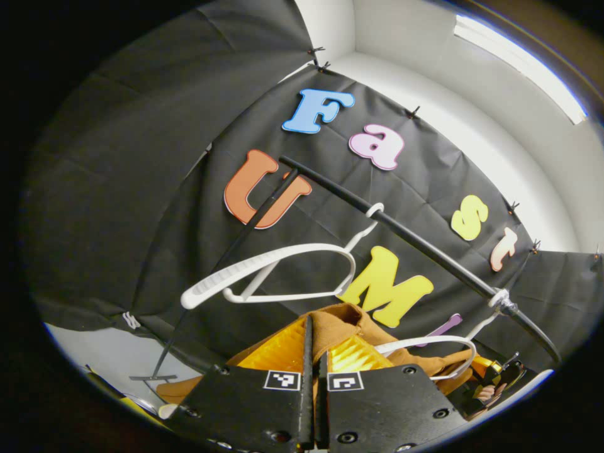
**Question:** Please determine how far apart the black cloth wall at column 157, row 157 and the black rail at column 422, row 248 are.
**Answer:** My estimate is 790 millimetres.

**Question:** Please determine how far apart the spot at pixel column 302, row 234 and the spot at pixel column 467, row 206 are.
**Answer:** My estimate is 674 millimetres.

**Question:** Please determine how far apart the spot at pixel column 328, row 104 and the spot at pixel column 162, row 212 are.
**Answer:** My estimate is 853 millimetres.

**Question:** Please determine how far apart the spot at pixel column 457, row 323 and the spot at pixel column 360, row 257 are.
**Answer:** My estimate is 595 millimetres.

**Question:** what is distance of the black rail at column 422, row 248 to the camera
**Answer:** 209 millimetres from the camera.

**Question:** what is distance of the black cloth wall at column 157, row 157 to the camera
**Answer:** I'd estimate 531 millimetres.

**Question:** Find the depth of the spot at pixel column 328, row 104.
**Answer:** The spot at pixel column 328, row 104 sits about 708 millimetres away.

